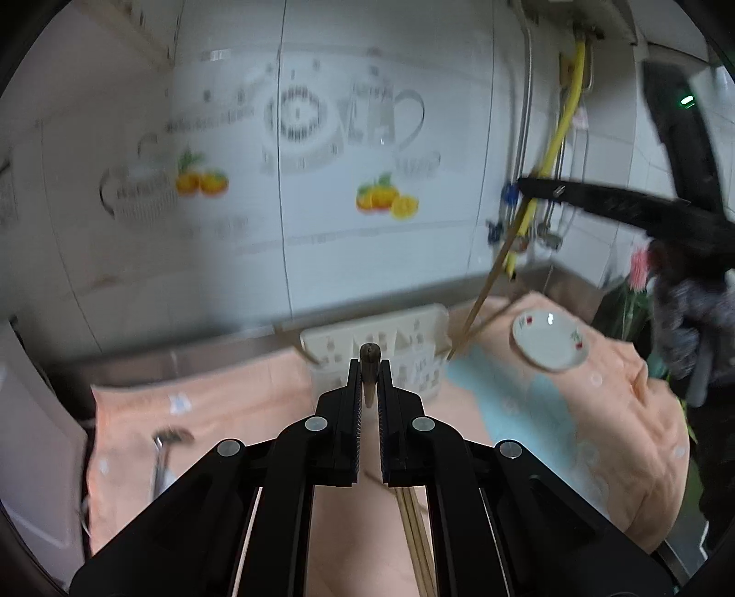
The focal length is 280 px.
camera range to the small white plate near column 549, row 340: 52.4cm
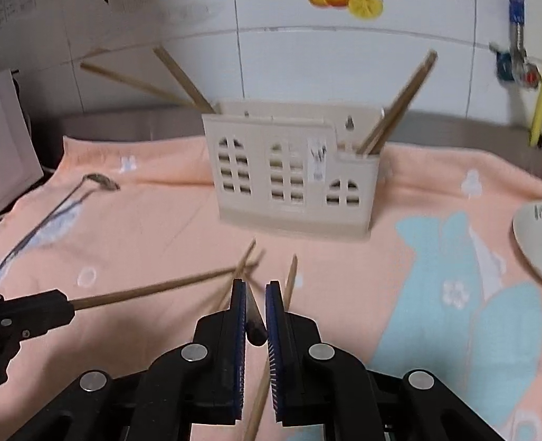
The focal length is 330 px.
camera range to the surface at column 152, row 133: 49.3cm
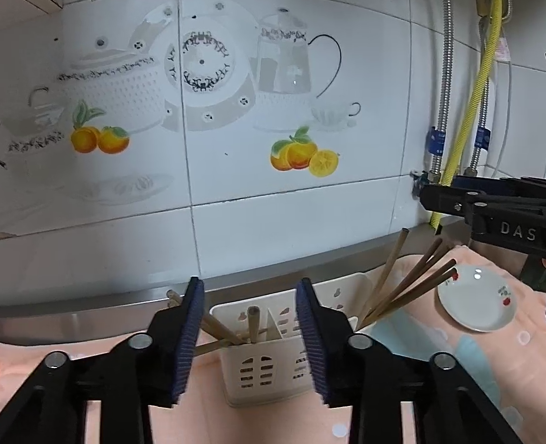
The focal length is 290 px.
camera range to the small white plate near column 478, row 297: 47.5cm
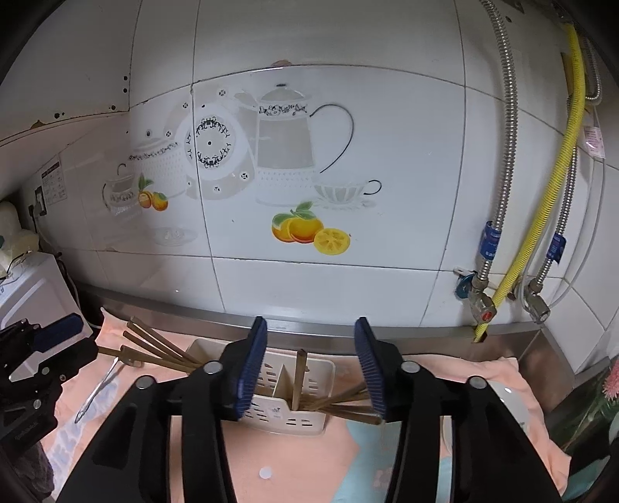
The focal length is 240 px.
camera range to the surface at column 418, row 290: 31.9cm
